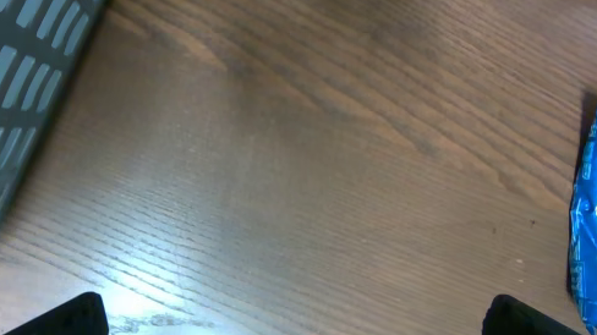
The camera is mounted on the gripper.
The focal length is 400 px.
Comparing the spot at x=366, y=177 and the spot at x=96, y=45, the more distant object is the spot at x=366, y=177.
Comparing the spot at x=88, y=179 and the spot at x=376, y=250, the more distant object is the spot at x=376, y=250.
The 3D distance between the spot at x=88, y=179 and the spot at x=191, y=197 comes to 7 cm.
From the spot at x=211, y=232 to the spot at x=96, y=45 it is 15 cm.
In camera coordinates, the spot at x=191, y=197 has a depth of 29 cm.
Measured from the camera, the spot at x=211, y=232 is 29 cm away.
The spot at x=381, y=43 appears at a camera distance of 31 cm.
